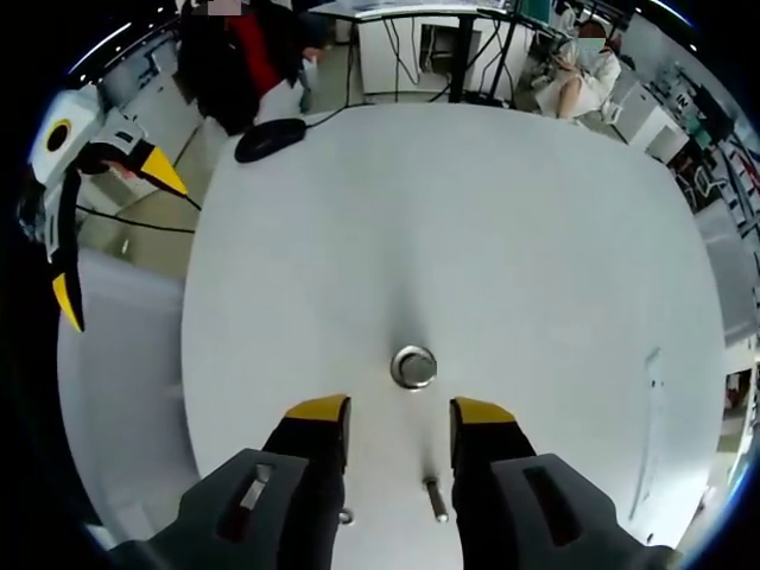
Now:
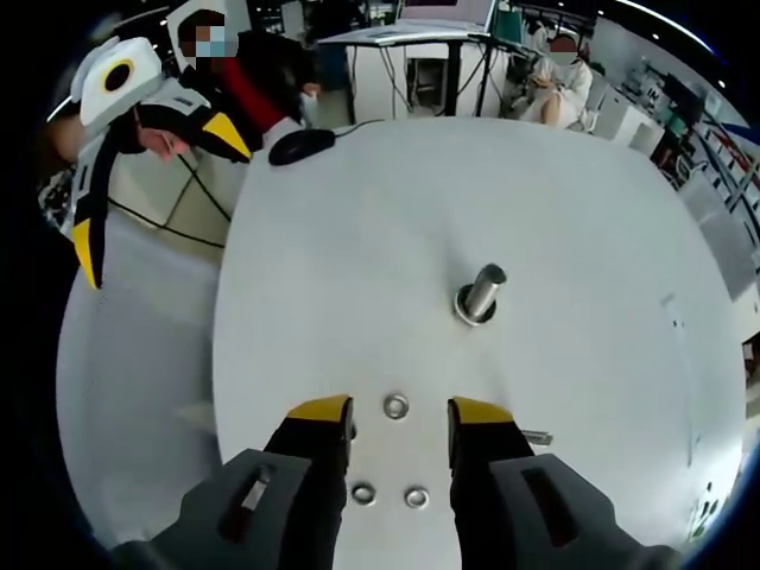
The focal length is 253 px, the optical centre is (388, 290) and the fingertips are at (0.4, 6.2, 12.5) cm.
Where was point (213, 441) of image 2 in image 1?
[187, 443]
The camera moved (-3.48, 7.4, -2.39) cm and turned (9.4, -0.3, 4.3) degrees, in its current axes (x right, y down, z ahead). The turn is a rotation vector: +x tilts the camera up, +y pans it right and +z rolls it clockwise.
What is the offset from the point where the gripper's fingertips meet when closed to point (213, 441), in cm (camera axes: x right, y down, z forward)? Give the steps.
Match in image 1: (187, 443)
Lens distortion: too large to triangulate
Estimated depth: about 16.4 cm
Right of the camera: about -16.8 cm
Down from the camera: about 14.4 cm
From the fingertips = (right, down, depth) - fingertips = (-16.8, 14.4, 16.4) - (0.4, 6.2, 12.5) = (-17.2, 8.2, 3.9) cm
If I closed now, would that point be between the fingertips? no
